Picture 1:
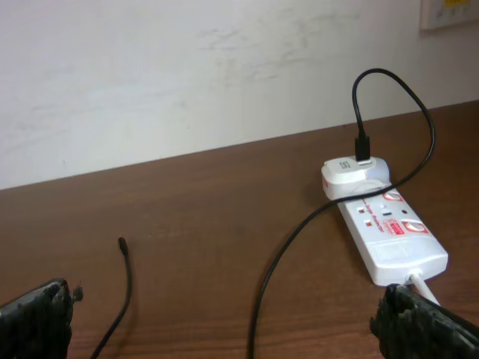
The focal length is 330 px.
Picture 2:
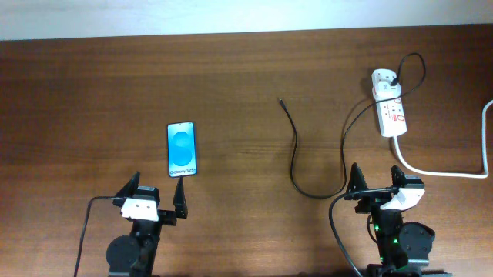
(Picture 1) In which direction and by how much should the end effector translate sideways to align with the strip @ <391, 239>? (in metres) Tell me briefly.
0.150 meters to the right, approximately.
